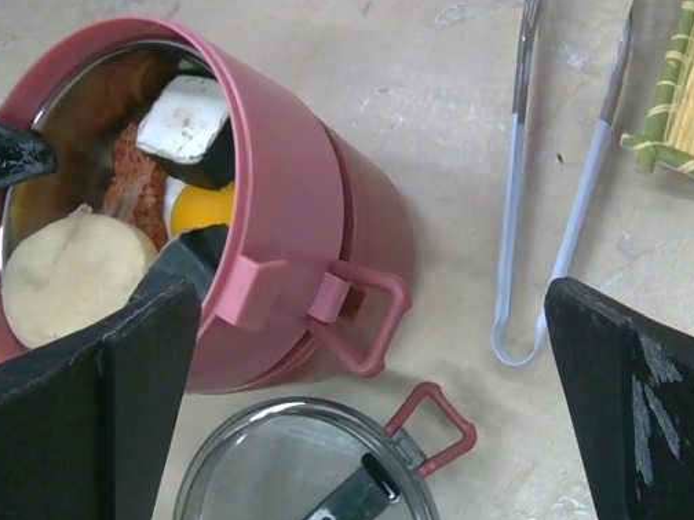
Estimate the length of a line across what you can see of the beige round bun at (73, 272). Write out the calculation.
Physical span ~ 6.0 cm
Edges: (3, 307), (145, 237)
Apparent span = sqrt((145 - 3)**2 + (307 - 237)**2) = 158 px
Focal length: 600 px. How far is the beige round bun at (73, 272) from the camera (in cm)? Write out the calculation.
Distance from the camera = focal length * physical span / apparent span = 600 * 6.0 / 158 = 22.8 cm
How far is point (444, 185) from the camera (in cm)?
35.1
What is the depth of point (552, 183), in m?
0.326
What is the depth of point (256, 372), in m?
0.233
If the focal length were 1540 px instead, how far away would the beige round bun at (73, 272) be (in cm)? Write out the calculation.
Distance from the camera = focal length * physical span / apparent span = 1540 * 6.0 / 158 = 58.5 cm
